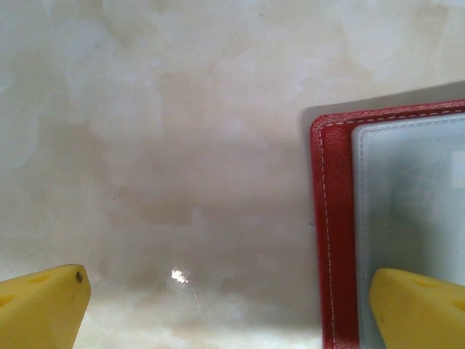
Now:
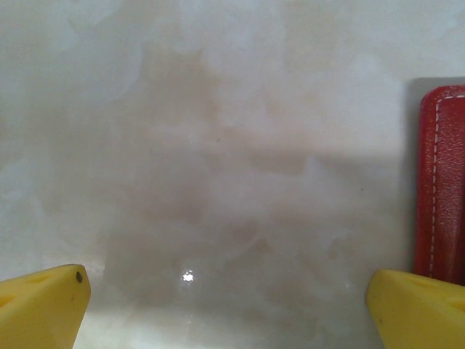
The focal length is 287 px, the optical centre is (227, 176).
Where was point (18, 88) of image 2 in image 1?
out of view
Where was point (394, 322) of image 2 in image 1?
on the gripper
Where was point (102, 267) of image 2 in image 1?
hidden
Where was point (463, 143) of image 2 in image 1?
[343, 163]
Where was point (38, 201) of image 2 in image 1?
out of view
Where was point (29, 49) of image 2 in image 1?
out of view
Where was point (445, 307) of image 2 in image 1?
on the gripper
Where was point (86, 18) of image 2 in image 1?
out of view
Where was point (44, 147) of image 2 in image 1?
out of view
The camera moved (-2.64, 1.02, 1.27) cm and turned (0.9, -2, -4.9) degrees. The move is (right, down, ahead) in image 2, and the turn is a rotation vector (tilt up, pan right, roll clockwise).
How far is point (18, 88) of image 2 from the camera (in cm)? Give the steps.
Match in image 1: out of view, so can't triangulate
Estimated depth ≈ 10.4 cm
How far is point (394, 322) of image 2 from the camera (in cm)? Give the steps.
Match in image 1: it moves with the camera, so can't triangulate
Estimated depth ≈ 8.1 cm
